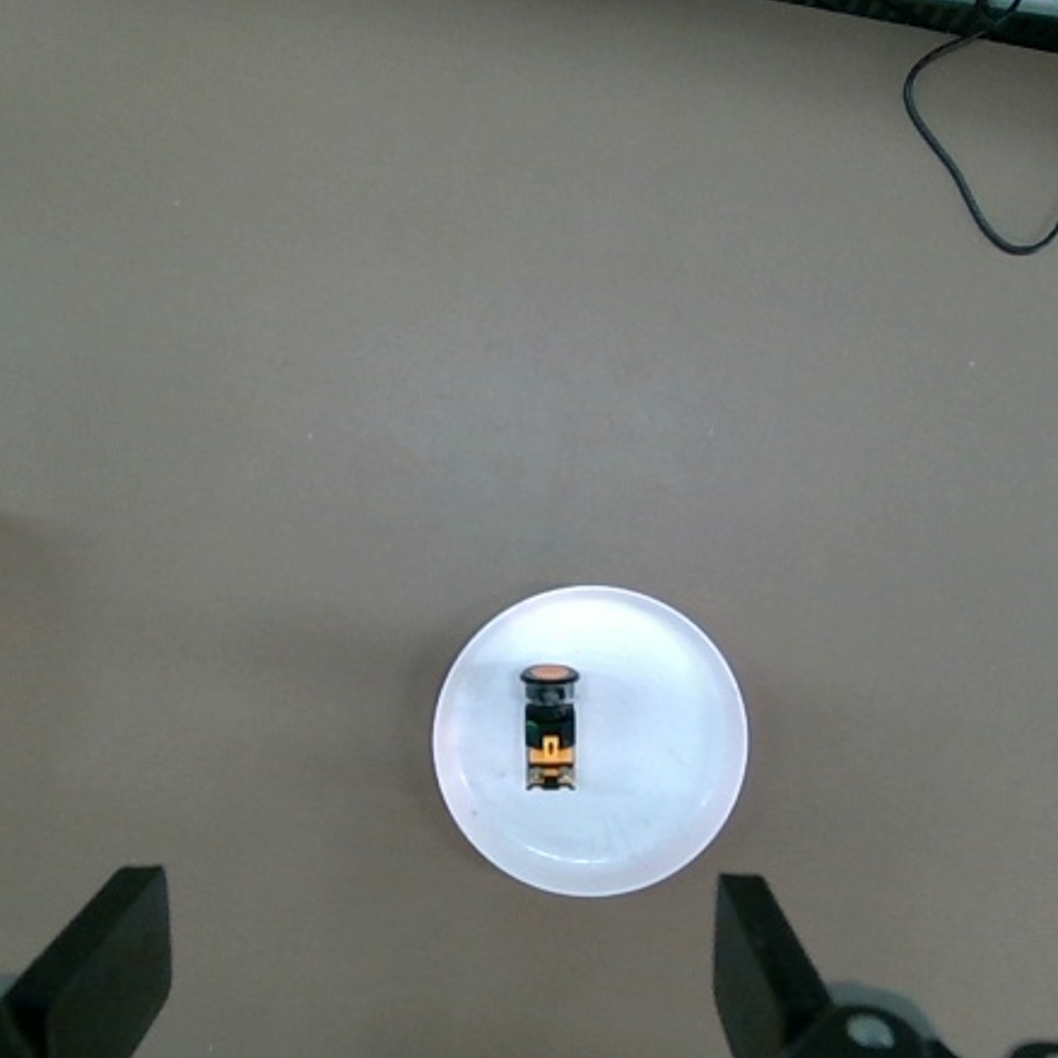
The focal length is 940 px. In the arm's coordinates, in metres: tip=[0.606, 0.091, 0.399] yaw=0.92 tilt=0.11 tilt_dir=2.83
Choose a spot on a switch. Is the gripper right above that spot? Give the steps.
Switch: pixel (553, 721)
Going straight down, the gripper lands at: (513, 649)
Offset right in the picture ≈ 0.023 m
Offset up in the picture ≈ -0.038 m
Picture right, in the arm's axes = (cos(yaw), sin(yaw)) = (cos(0.92), sin(0.92)) = (0.606, 0.796)
Picture up, in the arm's axes = (-sin(yaw), cos(yaw)) = (-0.796, 0.606)
Move = offset right × picture right + offset up × picture up = 0.023 × (0.606, 0.796) + (-0.038) × (-0.796, 0.606) = (0.044, -0.005) m
New position = tip + move = (0.606, 0.091) + (0.044, -0.005) = (0.650, 0.086) m
Length of the move = √(0.044² + (-0.005)²) = 0.044 m
Lined up (within 0.02 m)? 0.044 ≥ 0.02, so no
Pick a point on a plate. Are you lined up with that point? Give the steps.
Plate: pixel (663, 798)
Going straight down, the gripper lands at: (513, 649)
Offset right in the picture ≈ 0.089 m
Offset up in the picture ≈ -0.093 m
Picture right, in the arm's axes = (cos(yaw), sin(yaw)) = (cos(0.92), sin(0.92)) = (0.606, 0.796)
Picture up, in the arm's axes = (-sin(yaw), cos(yaw)) = (-0.796, 0.606)
Move = offset right × picture right + offset up × picture up = 0.089 × (0.606, 0.796) + (-0.093) × (-0.796, 0.606) = (0.128, 0.014) m
New position = tip + move = (0.606, 0.091) + (0.128, 0.014) = (0.734, 0.105) m
Length of the move = √(0.128² + 0.014²) = 0.129 m
Lined up (within 0.02 m)? 0.129 ≥ 0.02, so no
